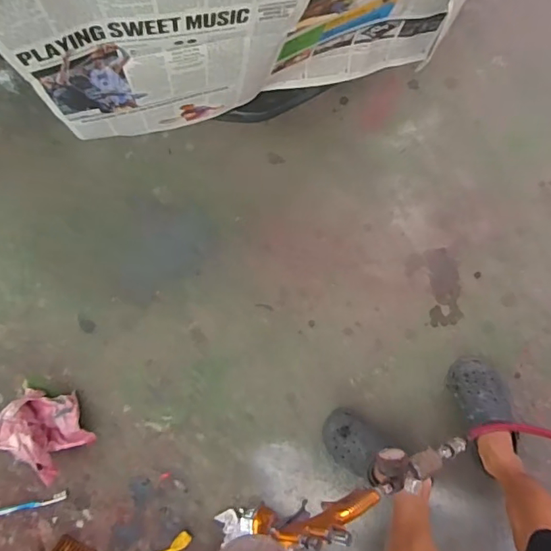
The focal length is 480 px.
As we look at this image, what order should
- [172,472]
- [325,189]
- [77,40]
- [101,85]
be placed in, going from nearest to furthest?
[77,40] → [101,85] → [325,189] → [172,472]

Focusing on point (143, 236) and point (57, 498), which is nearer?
point (143, 236)

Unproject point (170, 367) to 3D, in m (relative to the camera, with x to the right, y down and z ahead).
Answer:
(-0.252, 0.221, 1.152)

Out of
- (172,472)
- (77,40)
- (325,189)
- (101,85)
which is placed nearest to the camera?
(77,40)

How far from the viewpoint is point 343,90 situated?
1.06m

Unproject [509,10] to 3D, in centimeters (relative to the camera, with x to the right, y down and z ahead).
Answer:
(49.0, -55.6, 102.6)

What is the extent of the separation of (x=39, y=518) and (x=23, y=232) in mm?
750

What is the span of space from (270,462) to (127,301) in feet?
1.70

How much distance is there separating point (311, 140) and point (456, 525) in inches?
38.78

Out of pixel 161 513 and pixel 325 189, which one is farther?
pixel 161 513

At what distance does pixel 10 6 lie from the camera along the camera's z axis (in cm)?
42.0

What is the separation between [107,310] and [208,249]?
0.28 meters

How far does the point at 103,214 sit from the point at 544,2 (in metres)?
1.06

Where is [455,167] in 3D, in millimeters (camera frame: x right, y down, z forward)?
(385, -231, 1040)

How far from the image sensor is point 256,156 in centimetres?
108.0

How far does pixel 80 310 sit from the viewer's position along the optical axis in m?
1.15

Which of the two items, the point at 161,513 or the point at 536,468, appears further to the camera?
the point at 161,513

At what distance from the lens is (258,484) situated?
117.7 centimetres

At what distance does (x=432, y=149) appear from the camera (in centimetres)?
103.7

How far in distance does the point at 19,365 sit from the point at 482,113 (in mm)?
1221

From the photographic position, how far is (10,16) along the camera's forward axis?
430 millimetres

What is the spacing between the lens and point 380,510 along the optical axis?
117.1 cm

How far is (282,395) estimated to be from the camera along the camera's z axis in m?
1.14
